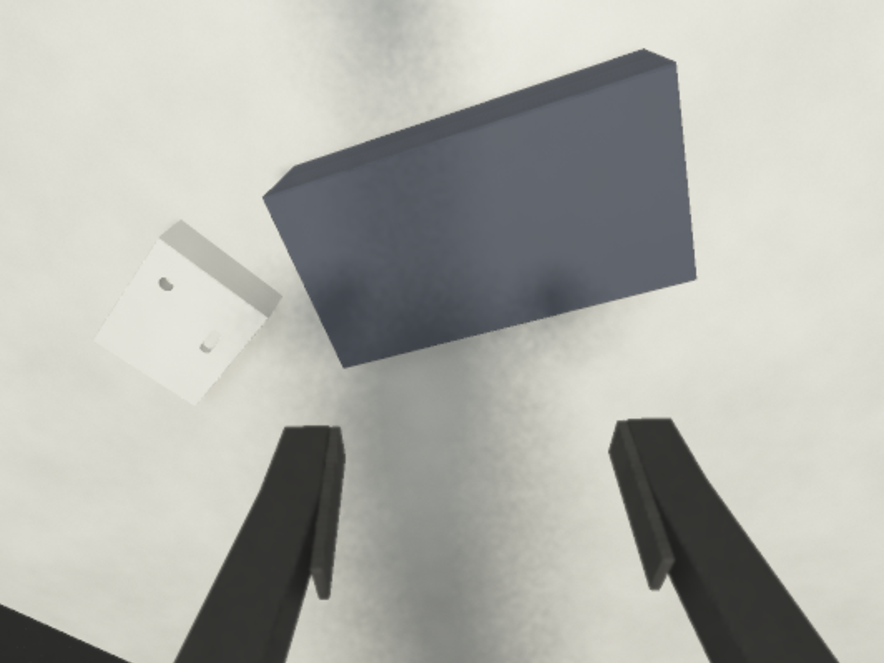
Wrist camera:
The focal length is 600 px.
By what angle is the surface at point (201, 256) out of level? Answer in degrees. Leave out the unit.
89
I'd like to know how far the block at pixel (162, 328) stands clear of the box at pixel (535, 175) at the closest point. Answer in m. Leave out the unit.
0.030
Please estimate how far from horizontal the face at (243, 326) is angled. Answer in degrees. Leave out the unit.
0
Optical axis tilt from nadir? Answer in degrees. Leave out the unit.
29
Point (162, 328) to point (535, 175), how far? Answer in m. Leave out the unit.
0.168
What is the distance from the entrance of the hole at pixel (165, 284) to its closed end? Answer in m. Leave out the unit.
0.007
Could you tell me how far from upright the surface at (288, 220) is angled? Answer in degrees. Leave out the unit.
90
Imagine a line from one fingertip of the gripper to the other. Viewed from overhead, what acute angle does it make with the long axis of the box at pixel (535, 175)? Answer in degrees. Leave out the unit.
17
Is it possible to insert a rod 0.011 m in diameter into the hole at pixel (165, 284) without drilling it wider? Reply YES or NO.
NO
